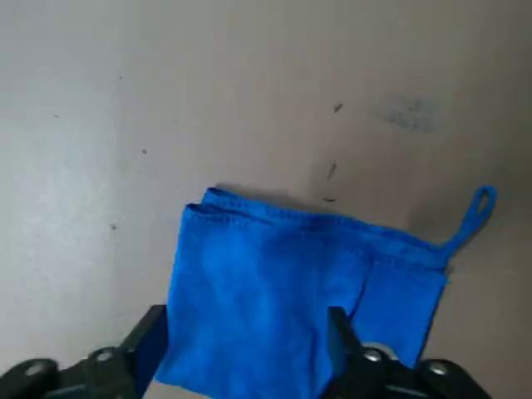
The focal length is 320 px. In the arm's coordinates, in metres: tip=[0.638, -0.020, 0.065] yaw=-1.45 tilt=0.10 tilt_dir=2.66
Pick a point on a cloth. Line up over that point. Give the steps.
Cloth: pixel (261, 269)
Spot straight below the gripper: (257, 274)
Offset right in the picture ≈ 0.002 m
Offset up in the picture ≈ 0.004 m
Picture right, in the arm's axes = (cos(yaw), sin(yaw)) = (cos(-1.45), sin(-1.45)) = (0.121, -0.993)
Picture up, in the arm's axes = (-sin(yaw), cos(yaw)) = (0.993, 0.121)
Move = offset right · picture right + offset up · picture up = 0.002 · (0.121, -0.993) + 0.004 · (0.993, 0.121) = (0.004, -0.002) m
Goal = tip + move = (0.638, -0.020) + (0.004, -0.002) = (0.642, -0.022) m
Distance to move = √(0.004² + (-0.002)²) = 0.004 m
Lined up before the move (within 0.02 m)? 0.004 < 0.02, so yes
